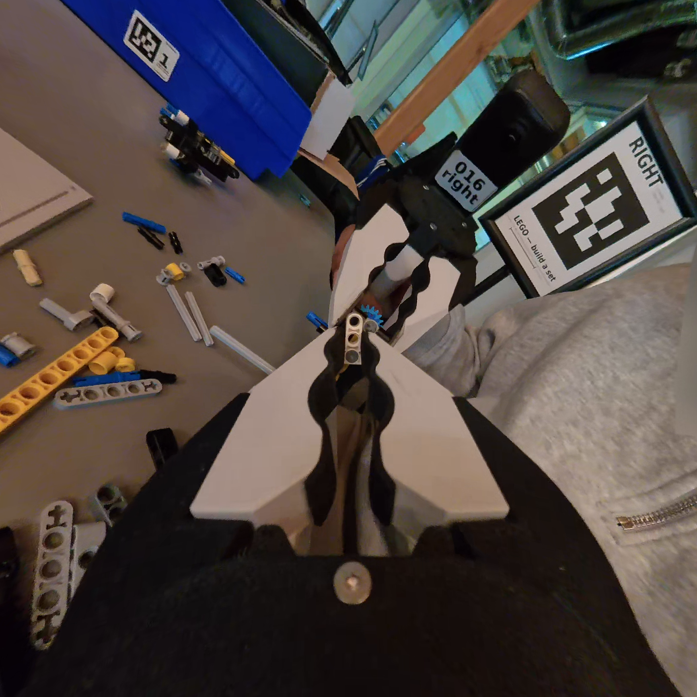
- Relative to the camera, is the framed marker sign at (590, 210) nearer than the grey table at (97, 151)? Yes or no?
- No.
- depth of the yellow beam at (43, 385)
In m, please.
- Roughly 0.121 metres.
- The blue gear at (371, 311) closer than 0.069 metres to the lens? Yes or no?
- No.
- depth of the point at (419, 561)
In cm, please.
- 5.1 centimetres from the camera.
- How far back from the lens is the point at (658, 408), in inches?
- Depth: 7.8 inches.
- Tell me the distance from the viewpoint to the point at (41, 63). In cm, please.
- Approximately 23.8 centimetres.
